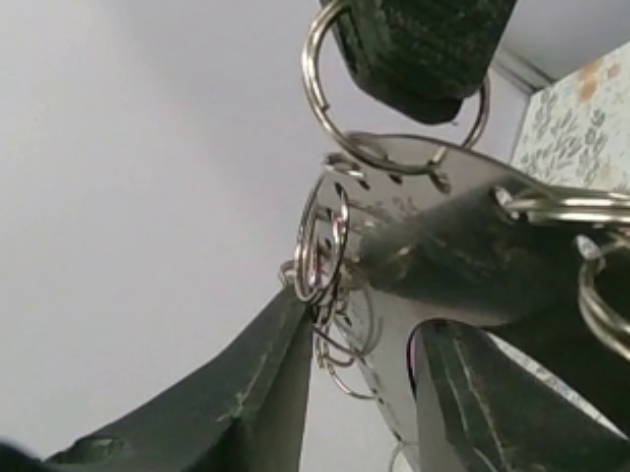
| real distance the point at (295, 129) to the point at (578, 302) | 72.2 cm. |
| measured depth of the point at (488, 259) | 11.6 cm. |
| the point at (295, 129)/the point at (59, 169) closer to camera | The point at (59, 169). |
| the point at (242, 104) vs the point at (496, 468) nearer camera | The point at (496, 468). |
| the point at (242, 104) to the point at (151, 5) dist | 13.0 cm. |
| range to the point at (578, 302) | 11.0 cm. |
